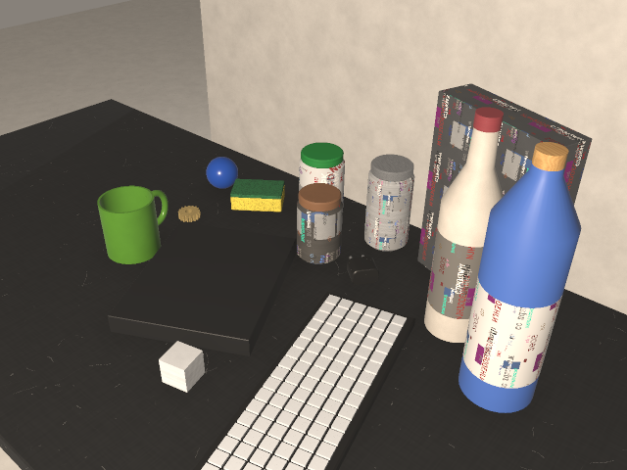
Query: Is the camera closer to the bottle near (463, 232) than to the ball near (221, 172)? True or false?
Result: True
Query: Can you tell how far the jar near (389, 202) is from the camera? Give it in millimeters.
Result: It's roughly 947 mm from the lens.
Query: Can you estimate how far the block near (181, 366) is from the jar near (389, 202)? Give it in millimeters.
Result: 389 mm
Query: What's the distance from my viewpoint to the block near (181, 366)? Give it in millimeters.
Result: The block near (181, 366) sits about 741 mm away.
